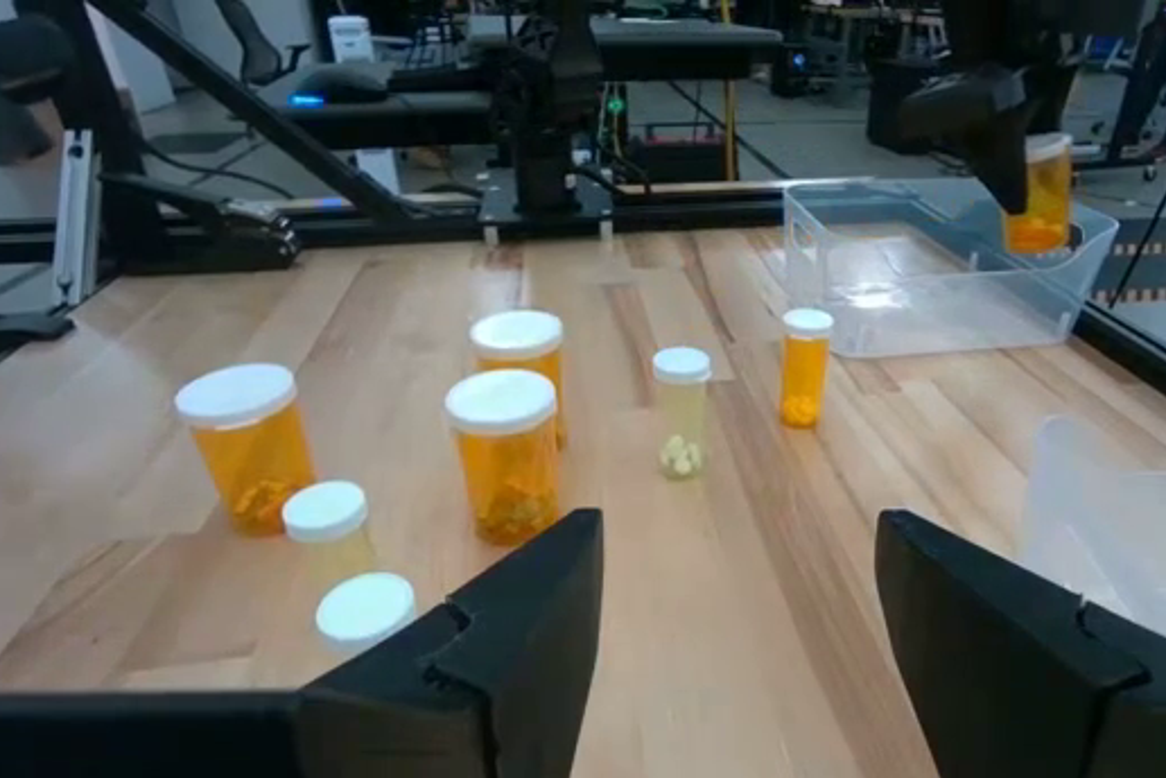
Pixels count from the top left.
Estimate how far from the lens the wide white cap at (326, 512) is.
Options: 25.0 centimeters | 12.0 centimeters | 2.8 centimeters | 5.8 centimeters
25.0 centimeters

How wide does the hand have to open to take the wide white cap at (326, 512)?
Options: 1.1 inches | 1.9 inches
1.1 inches

